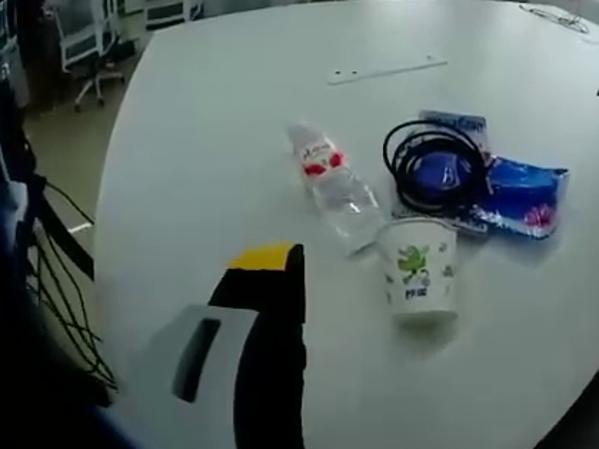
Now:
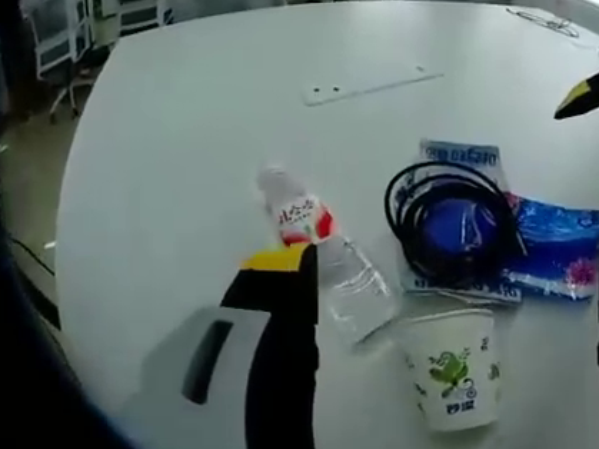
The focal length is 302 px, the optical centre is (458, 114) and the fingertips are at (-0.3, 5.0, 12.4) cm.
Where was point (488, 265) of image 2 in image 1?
[461, 201]
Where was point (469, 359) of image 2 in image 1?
[428, 254]
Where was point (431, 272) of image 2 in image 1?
[415, 203]
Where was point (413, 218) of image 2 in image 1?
[407, 163]
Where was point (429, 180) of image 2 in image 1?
[420, 135]
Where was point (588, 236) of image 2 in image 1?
[547, 185]
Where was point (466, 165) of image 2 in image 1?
[454, 127]
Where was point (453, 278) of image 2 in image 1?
[433, 209]
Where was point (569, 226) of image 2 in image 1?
[535, 179]
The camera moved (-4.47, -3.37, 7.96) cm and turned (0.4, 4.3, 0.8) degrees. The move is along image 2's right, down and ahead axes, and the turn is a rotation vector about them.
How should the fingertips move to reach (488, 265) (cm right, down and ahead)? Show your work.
Match in image 1: (461, 201)
Lens distortion: too large to triangulate
Estimated depth ≈ 22.5 cm
Right of the camera ≈ 2.4 cm
Down from the camera ≈ 12.4 cm
From the fingertips = (right, down, depth) − fingertips = (2.4, 12.4, 22.5) − (-0.3, 5.0, 12.4) = (2.7, 7.4, 10.1) cm
Between the fingers? no
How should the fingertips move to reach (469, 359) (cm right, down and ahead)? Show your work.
Match in image 1: (428, 254)
Lens distortion: too large to triangulate
Estimated depth ≈ 13.5 cm
Right of the camera ≈ 0.6 cm
Down from the camera ≈ 14.5 cm
From the fingertips = (right, down, depth) − fingertips = (0.6, 14.5, 13.5) − (-0.3, 5.0, 12.4) = (0.9, 9.5, 1.1) cm
Between the fingers? no
